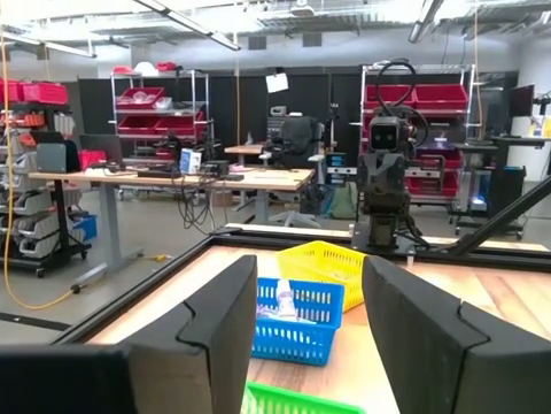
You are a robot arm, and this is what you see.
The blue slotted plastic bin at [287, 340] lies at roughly 16.0 inches from the camera.
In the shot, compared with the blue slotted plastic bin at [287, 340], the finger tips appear higher.
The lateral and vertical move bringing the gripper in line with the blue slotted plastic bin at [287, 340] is 0.0 inches left and 8.6 inches down.
